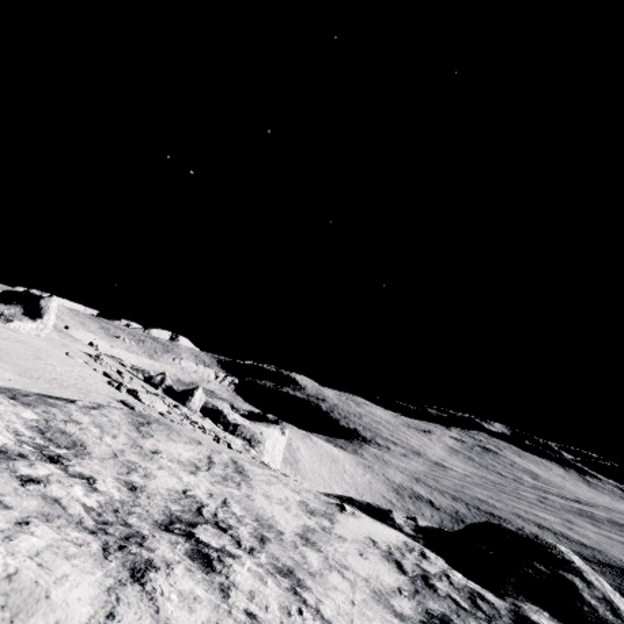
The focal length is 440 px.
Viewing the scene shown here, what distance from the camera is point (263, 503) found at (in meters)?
9.30

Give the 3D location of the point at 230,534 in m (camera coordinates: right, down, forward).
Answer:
(-1.39, 3.83, 6.99)

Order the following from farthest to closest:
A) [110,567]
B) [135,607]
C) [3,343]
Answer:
[3,343] > [110,567] > [135,607]

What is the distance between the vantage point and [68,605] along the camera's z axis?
3178mm

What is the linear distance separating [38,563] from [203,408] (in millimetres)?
48524

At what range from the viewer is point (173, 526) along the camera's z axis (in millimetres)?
6527

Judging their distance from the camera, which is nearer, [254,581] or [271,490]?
[254,581]

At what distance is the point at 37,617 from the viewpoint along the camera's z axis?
2.98 meters

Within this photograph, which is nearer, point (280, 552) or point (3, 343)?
point (280, 552)

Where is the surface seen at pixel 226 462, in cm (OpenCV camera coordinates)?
(-230, 411, 1119)

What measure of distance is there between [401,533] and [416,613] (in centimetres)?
488

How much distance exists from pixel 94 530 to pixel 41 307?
71.4 feet

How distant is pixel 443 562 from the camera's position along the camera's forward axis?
11.0 m

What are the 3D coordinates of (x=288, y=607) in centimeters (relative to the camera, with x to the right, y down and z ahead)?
(-31, 397, 540)

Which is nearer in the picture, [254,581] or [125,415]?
[254,581]

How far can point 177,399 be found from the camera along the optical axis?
137 ft

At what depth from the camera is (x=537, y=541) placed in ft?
43.8

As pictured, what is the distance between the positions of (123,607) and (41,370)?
45.0 feet

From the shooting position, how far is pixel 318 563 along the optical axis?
301 inches

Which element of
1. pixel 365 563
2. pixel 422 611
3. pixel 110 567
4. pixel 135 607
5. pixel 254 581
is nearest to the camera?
pixel 135 607

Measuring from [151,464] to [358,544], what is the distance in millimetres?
4997

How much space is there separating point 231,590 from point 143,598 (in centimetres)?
156

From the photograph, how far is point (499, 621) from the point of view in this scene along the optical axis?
339 inches
